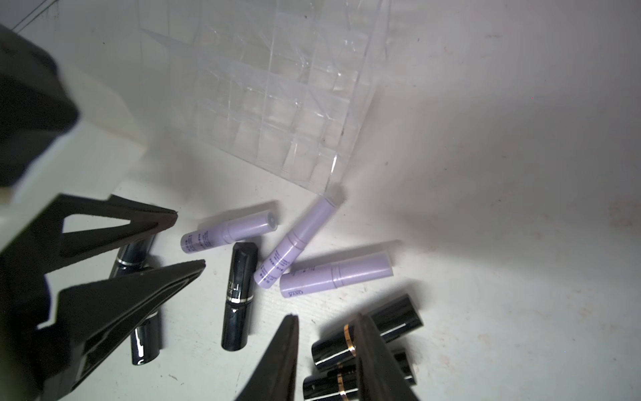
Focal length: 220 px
Who is nearer to the camera, the gold-banded black lipstick seen at [394, 321] or the spot at [273, 347]? Reply in plain English.
The spot at [273, 347] is closest.

Depth to the spot at [437, 81], please. Reply in plain English.
148 millimetres or so.

how far away is the spot at [221, 363] from the camera in this shot
Reply in plain English.
Estimated at 196 millimetres.

From where the camera is, is the spot at [186, 263] the more distant one compared to the spot at [62, 322]?
yes

Camera-to-spot at [539, 349] range? Reply in plain English.
The depth is 139 millimetres.

Let me know the depth of the spot at [120, 28]. Reply in plain English.
Maybe 211 millimetres.

